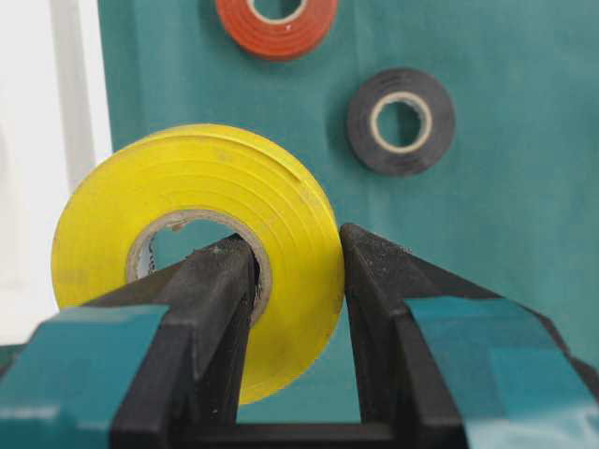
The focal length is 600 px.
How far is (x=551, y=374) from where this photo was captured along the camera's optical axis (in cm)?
7.3

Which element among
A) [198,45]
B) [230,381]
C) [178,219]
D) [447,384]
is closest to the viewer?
[447,384]

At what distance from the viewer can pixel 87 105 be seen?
14.82 inches

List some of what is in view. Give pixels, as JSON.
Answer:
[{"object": "yellow tape roll", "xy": [202, 239]}]

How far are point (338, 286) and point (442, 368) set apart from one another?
7.6 centimetres

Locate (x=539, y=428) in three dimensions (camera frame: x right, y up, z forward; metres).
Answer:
(0.028, -0.023, 0.066)

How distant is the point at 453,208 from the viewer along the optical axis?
0.391 metres

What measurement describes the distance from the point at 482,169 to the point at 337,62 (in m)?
0.118

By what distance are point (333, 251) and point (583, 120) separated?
308 millimetres

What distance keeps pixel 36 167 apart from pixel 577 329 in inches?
14.67

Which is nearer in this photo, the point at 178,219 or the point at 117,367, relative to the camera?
the point at 117,367

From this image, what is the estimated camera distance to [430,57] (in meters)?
0.385

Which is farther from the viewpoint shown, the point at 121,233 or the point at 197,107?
the point at 197,107

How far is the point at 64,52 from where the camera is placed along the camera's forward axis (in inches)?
15.04

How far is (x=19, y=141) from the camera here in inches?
15.16

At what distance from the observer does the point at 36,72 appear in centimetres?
38.3

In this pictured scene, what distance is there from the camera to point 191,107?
38.5 centimetres

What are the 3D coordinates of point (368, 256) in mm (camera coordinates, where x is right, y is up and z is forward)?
(17, -8, 132)
